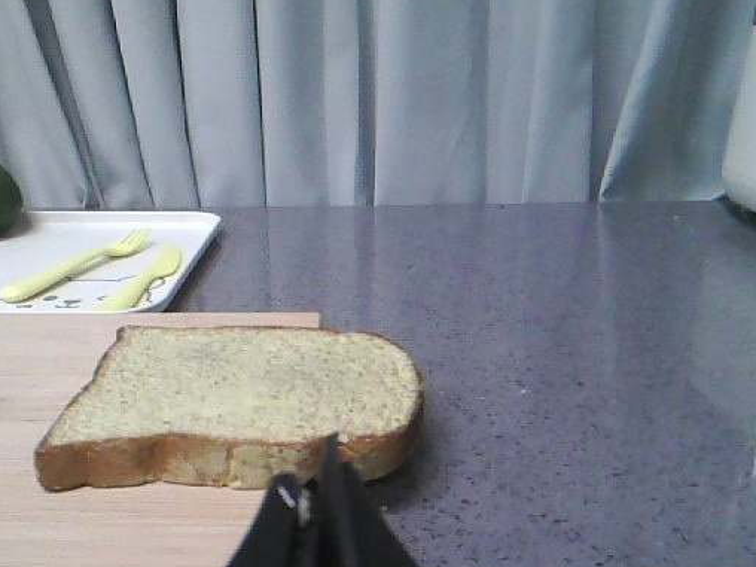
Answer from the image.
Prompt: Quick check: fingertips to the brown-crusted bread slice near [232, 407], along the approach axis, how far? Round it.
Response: Approximately 0.16 m.

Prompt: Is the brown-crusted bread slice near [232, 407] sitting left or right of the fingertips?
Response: Left.

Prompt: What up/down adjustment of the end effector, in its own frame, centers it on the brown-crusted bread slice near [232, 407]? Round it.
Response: 0.06 m down.

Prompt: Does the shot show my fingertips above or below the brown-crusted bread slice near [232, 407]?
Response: Below.

